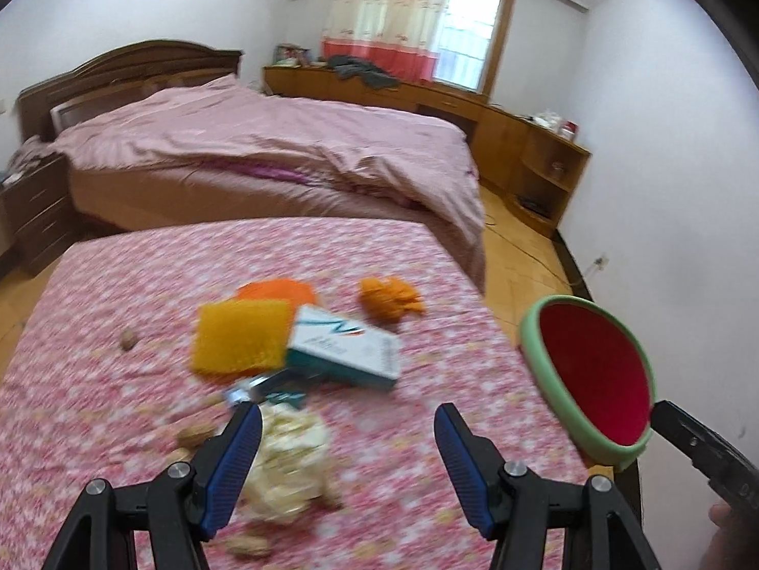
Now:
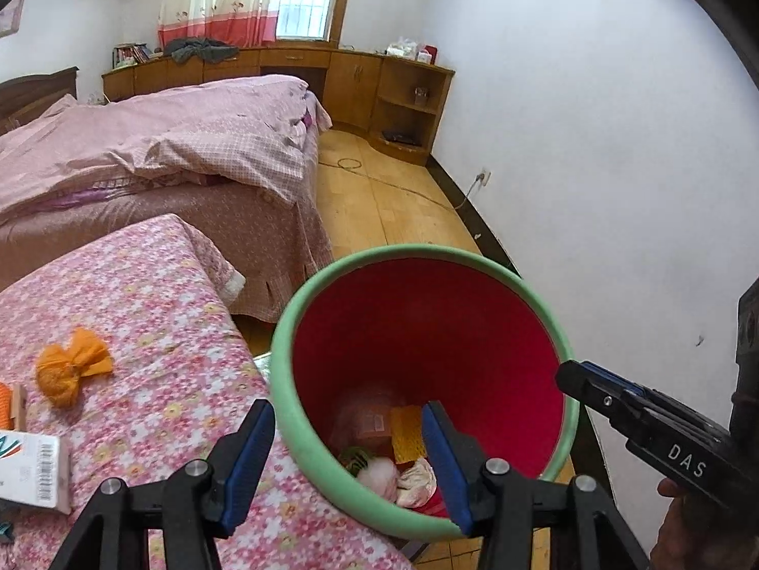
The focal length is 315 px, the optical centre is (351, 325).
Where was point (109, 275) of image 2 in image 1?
[392, 250]
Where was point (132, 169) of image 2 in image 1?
[342, 169]
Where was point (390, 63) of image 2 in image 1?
[536, 132]
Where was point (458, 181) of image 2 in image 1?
[578, 260]
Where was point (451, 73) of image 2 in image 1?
[588, 154]
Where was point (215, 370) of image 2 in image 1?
[493, 332]
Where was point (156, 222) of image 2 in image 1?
[411, 226]
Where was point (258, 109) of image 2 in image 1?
[436, 151]
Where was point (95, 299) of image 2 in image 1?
[386, 262]
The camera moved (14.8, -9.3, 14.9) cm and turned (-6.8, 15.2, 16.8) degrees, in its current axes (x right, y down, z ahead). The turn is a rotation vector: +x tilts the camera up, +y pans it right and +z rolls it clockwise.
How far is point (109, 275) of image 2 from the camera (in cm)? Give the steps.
Same point in image 1: (392, 250)
Lens distortion: too large to triangulate
Depth by eye ≈ 23.7 cm
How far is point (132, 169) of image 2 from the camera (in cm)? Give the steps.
Same point in image 1: (342, 169)
Lens distortion: too large to triangulate
Depth by eye ≈ 50.9 cm
